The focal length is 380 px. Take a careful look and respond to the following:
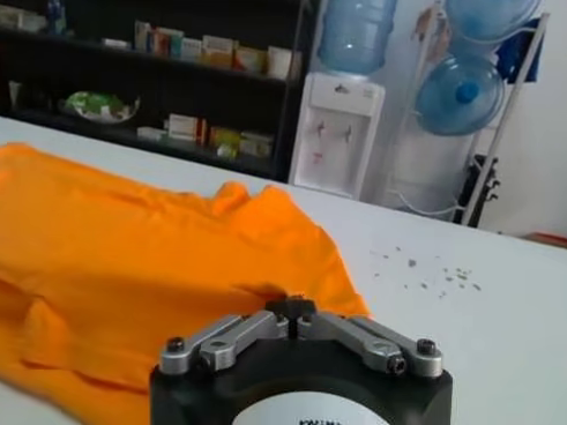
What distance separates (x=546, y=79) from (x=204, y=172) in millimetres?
1648

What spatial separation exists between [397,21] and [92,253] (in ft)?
5.162

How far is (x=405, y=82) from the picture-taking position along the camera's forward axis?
167.6 centimetres

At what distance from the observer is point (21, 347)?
250 mm

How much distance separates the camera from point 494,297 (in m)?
0.401

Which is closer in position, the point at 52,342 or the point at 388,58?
the point at 52,342

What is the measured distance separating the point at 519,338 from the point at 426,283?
94 mm

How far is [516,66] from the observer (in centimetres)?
130.7

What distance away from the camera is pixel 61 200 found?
1.439 ft

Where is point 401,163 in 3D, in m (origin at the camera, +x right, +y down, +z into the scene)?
(0.567, -0.237, 1.847)

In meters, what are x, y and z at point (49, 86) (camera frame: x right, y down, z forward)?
(-1.299, -0.700, 2.033)

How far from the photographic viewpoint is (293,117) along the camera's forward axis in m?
1.684

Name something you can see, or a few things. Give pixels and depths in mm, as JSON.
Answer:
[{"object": "cloth", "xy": [103, 254], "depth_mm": 357}]

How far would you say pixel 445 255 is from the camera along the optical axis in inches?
18.35

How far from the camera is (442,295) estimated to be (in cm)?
39.0

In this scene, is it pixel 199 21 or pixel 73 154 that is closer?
pixel 73 154

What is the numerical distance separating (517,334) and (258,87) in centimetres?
165.3

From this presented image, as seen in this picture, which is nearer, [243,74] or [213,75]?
[243,74]
